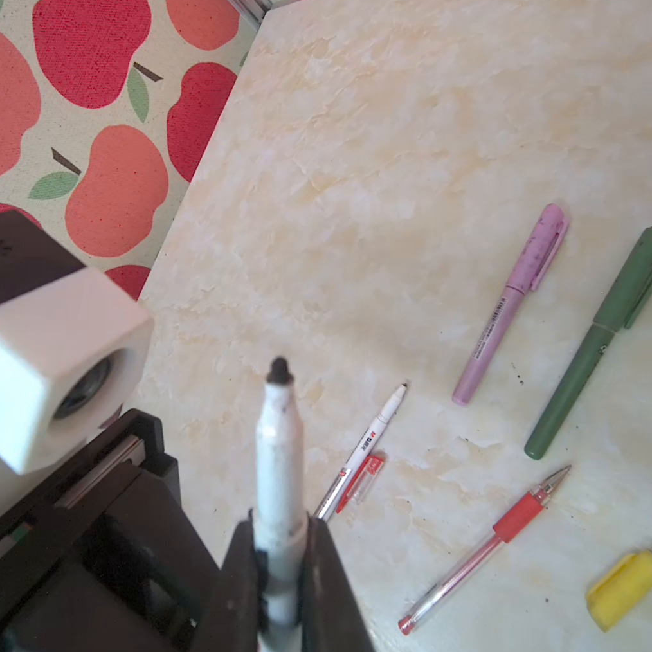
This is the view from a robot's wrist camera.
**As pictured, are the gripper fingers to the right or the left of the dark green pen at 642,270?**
left

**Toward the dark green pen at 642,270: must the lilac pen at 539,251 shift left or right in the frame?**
right

